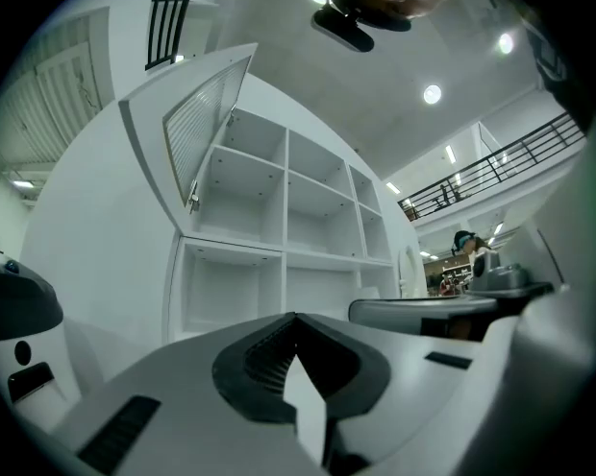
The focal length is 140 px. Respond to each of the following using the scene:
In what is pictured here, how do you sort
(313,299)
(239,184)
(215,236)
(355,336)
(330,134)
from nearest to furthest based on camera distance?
(355,336) < (215,236) < (239,184) < (313,299) < (330,134)

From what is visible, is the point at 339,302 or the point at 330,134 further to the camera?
the point at 330,134

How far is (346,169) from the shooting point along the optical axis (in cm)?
79.9

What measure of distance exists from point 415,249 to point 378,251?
5.719 feet

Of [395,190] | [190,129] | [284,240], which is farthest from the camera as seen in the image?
[395,190]

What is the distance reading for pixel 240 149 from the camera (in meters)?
0.720

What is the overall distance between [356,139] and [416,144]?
215.1cm

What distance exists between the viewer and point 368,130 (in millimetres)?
4000

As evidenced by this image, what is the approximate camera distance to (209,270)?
486mm

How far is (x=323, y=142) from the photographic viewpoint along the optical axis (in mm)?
1350

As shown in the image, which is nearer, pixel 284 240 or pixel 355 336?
pixel 355 336

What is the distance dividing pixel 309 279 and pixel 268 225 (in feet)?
1.177

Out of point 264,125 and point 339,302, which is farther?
point 339,302

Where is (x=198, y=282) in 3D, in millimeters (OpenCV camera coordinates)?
(-360, 162, 452)

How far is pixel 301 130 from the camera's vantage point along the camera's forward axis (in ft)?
3.981

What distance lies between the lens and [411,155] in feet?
13.216

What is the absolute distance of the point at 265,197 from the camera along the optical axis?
669 millimetres

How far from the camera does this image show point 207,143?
0.318m

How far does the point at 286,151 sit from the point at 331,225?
46.6 centimetres

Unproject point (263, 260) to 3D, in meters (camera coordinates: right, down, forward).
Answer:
(-0.109, 0.072, 0.452)

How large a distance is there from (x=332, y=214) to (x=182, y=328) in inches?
33.20

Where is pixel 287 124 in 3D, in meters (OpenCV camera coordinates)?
(-0.087, -1.039, 1.130)

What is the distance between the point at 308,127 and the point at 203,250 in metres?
1.589
